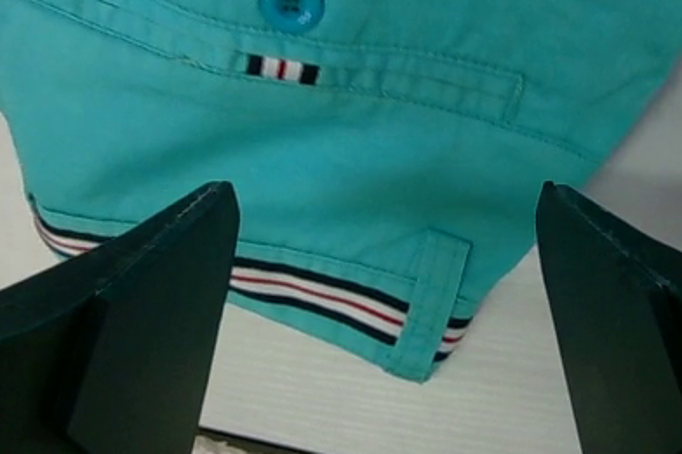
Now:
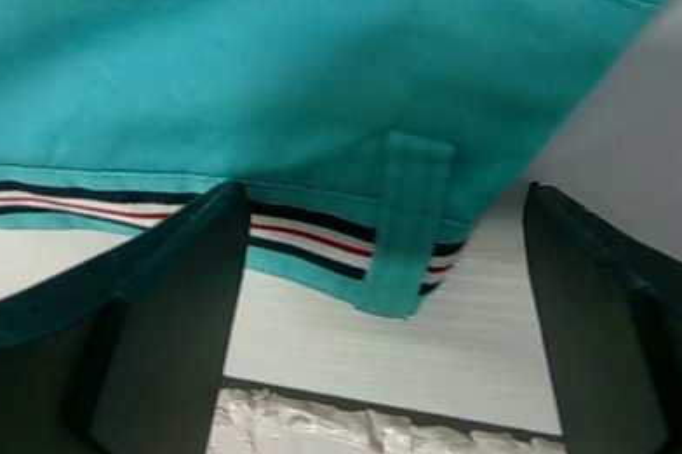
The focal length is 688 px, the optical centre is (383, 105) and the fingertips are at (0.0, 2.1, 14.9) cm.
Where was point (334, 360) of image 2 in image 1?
[357, 426]
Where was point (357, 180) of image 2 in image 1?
[400, 263]
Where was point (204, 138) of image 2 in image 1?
[303, 222]
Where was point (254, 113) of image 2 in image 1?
[339, 208]
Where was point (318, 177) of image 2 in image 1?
[373, 259]
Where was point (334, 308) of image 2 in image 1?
[366, 377]
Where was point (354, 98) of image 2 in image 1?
[409, 202]
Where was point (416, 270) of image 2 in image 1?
[434, 339]
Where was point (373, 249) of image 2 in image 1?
[404, 319]
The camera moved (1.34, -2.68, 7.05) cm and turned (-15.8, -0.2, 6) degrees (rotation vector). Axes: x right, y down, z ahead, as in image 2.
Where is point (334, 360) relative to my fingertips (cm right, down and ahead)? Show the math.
Match in image 1: (357, 426)
Lens distortion: small
Corrected for the turn = (357, 426) rotated by (15.8, 0.2, -6) degrees = (383, 218)
Disparity in y = 218 - 360 = -142 px
Pixels from centre = 218 - 105 = 113 px
Depth = (focal length * move down - pixels from centre * move ahead) / disparity = (688 * (-2.68) - 113 * 7.05) / (-142) = (-1843.84 - 796.65) / (-142) = -2640.49 / (-142) = 18.6 cm
Right of the camera = (x - centre x) * depth / focal length = (334 - 383) * 18.6 / 688 = -1.3 cm
Down from the camera = (y - centre y) * depth / focal length = (360 - 105) * 18.6 / 688 = 6.9 cm
From the fingertips = (right, down, depth) - fingertips = (-1.3, 6.9, 18.6) - (0.0, 2.1, 14.9) = (-1.3, 4.8, 3.7) cm
Would closing now pinch that exact spot? no
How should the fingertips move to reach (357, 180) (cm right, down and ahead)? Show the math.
Match in image 1: (400, 263)
Lens distortion: small
Corrected for the turn = (400, 263) rotated by (15.8, 0.2, -6) degrees = (408, 68)
Disparity in y = 68 - 180 = -112 px
Pixels from centre = 68 - 105 = -37 px
Depth = (focal length * move down - pixels from centre * move ahead) / disparity = (688 * (-2.68) - (-37) * 7.05) / (-112) = (-1843.84 - (-260.85)) / (-112) = -1582.99 / (-112) = 14.1 cm
Right of the camera = (x - centre x) * depth / focal length = (357 - 383) * 14.1 / 688 = -0.5 cm
Down from the camera = (y - centre y) * depth / focal length = (180 - 105) * 14.1 / 688 = 1.5 cm
From the fingertips = (right, down, depth) - fingertips = (-0.5, 1.5, 14.1) - (0.0, 2.1, 14.9) = (-0.5, -0.6, -0.8) cm
Would closing now pinch that exact spot? yes
